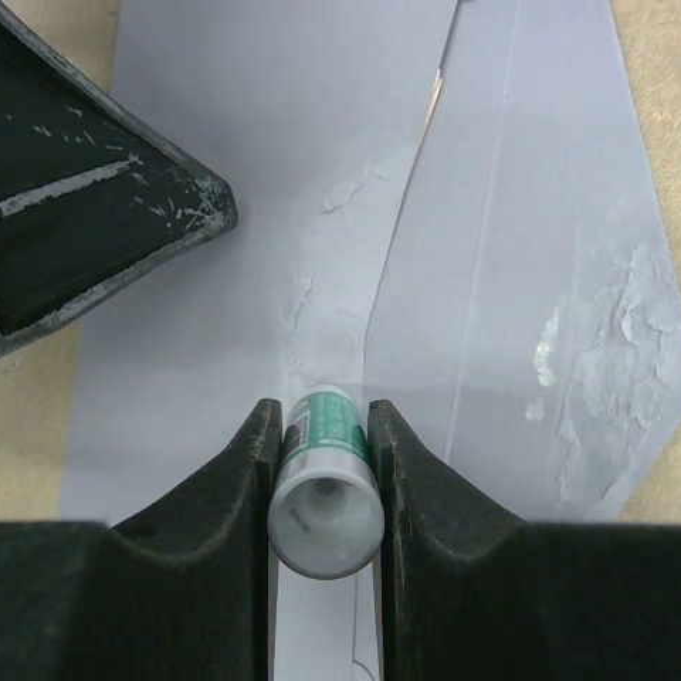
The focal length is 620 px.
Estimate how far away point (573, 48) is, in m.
0.17
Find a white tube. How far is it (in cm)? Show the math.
Location: (324, 514)
Endpoints: (277, 482), (375, 482)
Size in the image = 375 − 277 = 98 px
True size ≈ 1.7 cm
Depth = focal length × true size ÷ size in the image = 620 × 1.7 ÷ 98 = 10.8 cm
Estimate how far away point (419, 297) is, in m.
0.17
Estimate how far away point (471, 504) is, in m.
0.09
